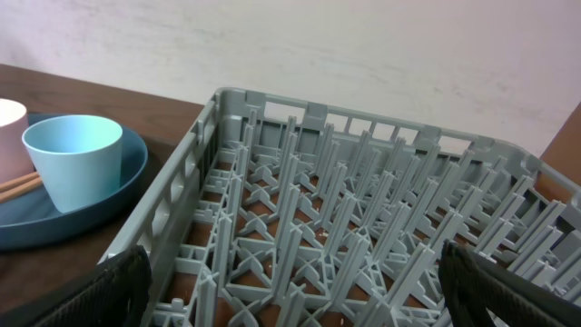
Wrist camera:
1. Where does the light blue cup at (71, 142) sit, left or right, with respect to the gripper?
left
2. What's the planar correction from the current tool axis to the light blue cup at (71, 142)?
left by 21.8 centimetres, down by 3.2 centimetres
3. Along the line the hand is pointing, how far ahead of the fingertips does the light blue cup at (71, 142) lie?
about 20.0 centimetres
